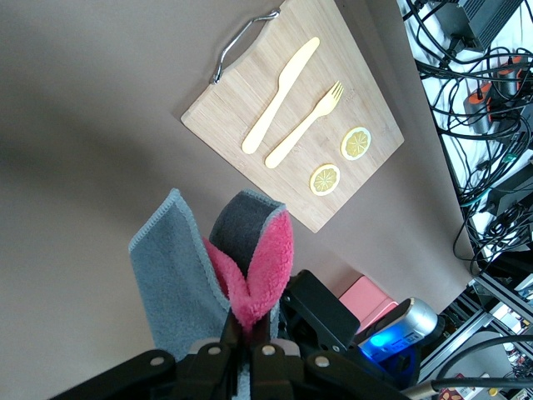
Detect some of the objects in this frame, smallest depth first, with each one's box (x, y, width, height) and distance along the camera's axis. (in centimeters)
1. wooden cutting board: [182, 0, 221, 232]; 41.4 cm
2. wooden fork: [265, 81, 79, 87]; 47.8 cm
3. black power adapter: [436, 0, 86, 52]; 48.2 cm
4. lemon slice: [341, 127, 30, 34]; 54.8 cm
5. lemon slice: [310, 164, 30, 32]; 55.8 cm
6. black power adapter: [481, 162, 52, 55]; 86.4 cm

